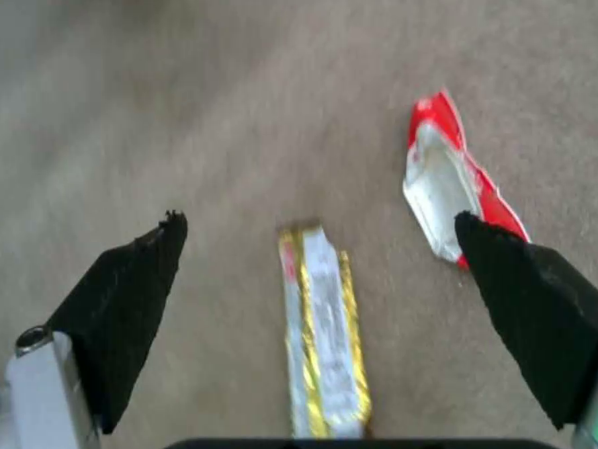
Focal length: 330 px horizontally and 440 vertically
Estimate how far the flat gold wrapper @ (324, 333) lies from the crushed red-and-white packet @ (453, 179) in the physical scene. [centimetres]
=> It comes to 17.2 cm.
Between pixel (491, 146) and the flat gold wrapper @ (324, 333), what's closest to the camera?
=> Should be the flat gold wrapper @ (324, 333).
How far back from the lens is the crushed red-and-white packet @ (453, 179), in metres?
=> Close to 0.326 m.
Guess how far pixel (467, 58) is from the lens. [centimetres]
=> That's 41.4 cm.
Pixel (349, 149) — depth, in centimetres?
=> About 39.5 cm.
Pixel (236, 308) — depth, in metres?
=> It's roughly 0.356 m from the lens.
